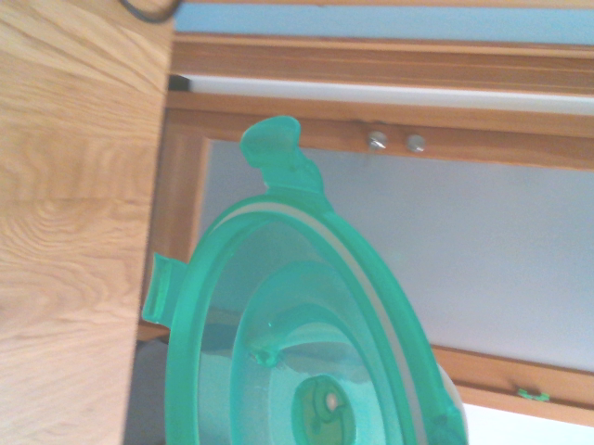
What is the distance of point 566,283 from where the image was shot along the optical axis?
6.633ft

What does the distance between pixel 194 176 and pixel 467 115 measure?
3.805ft

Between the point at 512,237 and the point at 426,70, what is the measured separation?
0.69 meters

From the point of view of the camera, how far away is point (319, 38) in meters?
2.09

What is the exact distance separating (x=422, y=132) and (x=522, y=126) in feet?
1.17

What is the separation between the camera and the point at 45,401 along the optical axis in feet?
1.62

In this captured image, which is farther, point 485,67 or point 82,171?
point 485,67

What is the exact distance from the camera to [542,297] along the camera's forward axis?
6.683 ft

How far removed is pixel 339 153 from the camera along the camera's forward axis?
2263 millimetres

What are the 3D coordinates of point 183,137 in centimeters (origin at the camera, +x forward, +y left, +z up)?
(249.3, 50.9, 35.3)

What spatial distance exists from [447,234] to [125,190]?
1.75 metres

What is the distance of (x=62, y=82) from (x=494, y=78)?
1.79 meters

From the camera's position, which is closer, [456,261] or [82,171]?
[82,171]

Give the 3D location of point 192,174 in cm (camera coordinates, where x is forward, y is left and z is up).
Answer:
(246.8, 46.4, 18.7)

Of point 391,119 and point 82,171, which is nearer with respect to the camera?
point 82,171

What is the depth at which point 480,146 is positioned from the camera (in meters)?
2.15

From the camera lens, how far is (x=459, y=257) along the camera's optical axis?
211.7 cm

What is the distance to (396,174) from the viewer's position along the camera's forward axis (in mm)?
2201

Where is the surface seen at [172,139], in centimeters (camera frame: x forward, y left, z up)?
(250.6, 56.1, 34.6)

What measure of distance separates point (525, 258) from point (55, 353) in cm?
188.0

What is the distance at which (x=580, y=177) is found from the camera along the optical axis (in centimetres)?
203.0
